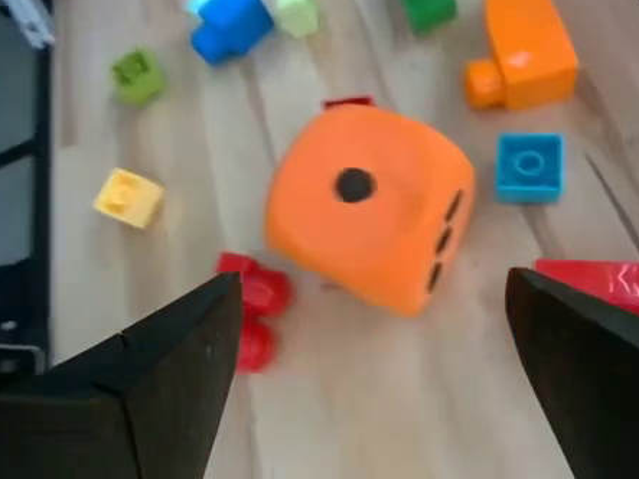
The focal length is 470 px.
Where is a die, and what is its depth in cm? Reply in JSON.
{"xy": [372, 227], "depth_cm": 19.8}
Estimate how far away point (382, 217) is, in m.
0.198
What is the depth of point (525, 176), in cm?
24.3
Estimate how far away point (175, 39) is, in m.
0.388
